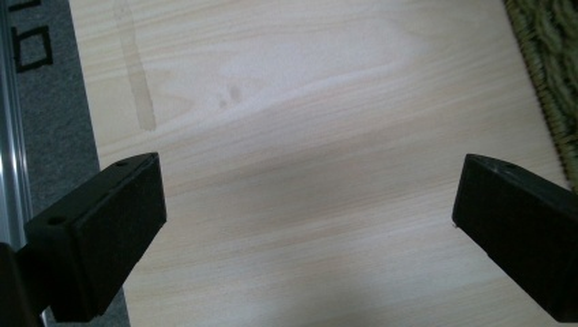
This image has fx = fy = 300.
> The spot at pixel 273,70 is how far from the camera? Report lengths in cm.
16.7 centimetres, roughly.
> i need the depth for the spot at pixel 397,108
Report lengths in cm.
Maybe 16.2 centimetres.
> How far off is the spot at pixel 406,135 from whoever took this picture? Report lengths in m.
Maybe 0.160 metres.
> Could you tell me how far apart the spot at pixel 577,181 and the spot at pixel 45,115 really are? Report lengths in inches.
Somewhere around 44.7 inches.
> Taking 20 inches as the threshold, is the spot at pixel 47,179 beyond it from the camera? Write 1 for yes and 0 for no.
1
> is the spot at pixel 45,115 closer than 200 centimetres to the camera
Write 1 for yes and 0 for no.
1
